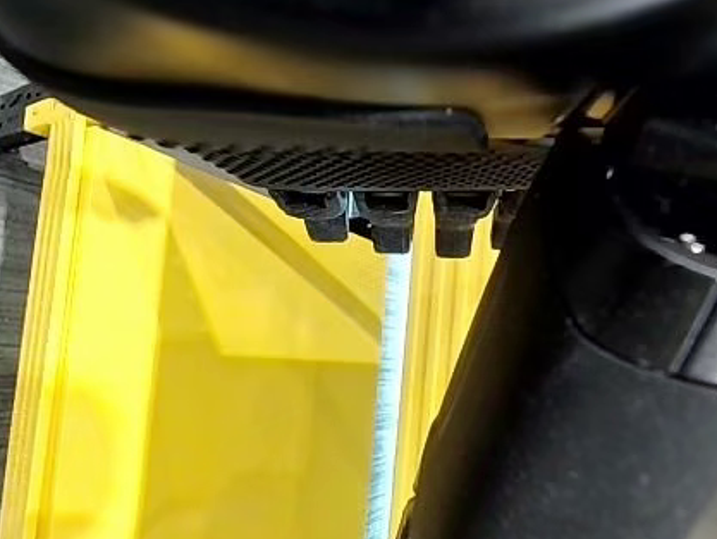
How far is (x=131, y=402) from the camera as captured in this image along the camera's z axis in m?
0.522

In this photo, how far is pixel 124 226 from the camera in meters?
0.517

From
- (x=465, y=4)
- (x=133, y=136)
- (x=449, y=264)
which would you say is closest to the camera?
(x=465, y=4)

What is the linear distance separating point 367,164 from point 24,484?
0.523 m

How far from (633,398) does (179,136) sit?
0.209 ft

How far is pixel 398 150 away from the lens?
7.0 centimetres

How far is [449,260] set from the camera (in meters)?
0.246

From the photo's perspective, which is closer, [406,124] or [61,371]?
[406,124]

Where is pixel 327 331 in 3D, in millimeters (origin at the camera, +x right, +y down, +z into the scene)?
(-37, 77, 662)

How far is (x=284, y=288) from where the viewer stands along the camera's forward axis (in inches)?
24.31

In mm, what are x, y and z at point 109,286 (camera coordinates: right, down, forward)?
(-221, 16, 510)

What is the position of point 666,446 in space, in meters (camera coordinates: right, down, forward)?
(0.036, 0.021, 0.057)

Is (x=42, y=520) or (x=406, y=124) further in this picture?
(x=42, y=520)

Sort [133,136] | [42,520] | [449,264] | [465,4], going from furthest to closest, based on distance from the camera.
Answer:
[42,520] → [449,264] → [133,136] → [465,4]

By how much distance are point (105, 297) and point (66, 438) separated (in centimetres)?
12.5

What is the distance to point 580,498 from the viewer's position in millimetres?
63

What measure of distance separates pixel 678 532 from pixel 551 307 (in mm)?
36

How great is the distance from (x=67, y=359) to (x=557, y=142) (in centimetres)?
51.4

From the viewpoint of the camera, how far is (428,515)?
0.260ft

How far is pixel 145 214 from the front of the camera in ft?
1.731

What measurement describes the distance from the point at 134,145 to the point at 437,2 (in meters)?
0.524

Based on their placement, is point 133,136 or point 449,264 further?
point 449,264

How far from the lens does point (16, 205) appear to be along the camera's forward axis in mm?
613
